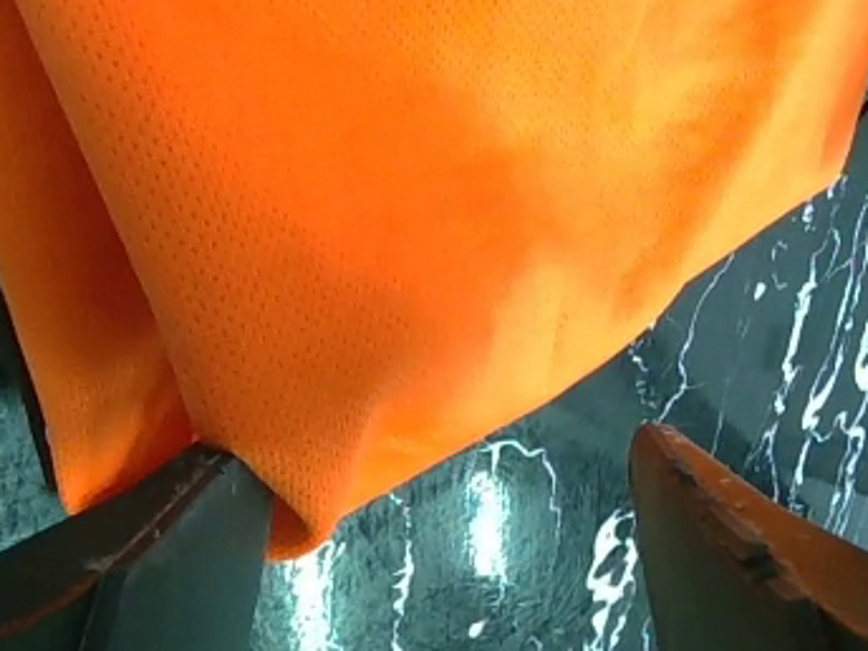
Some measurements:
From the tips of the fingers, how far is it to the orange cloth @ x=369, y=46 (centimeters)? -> 6 centimeters
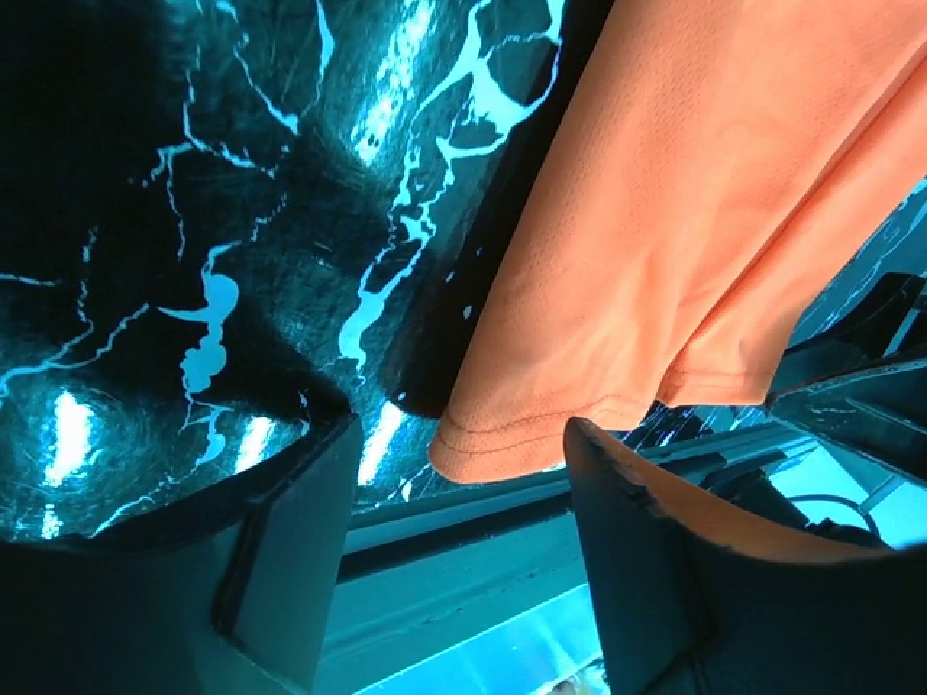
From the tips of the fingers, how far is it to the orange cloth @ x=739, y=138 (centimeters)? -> 11 centimeters
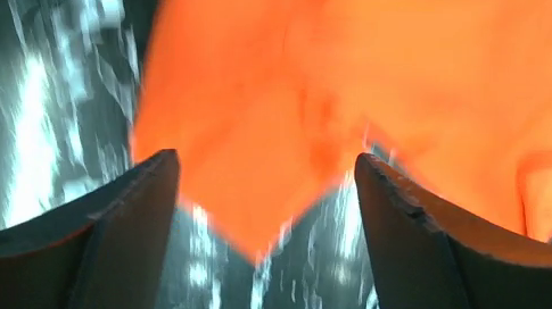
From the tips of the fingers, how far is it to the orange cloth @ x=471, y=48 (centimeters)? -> 29 centimeters
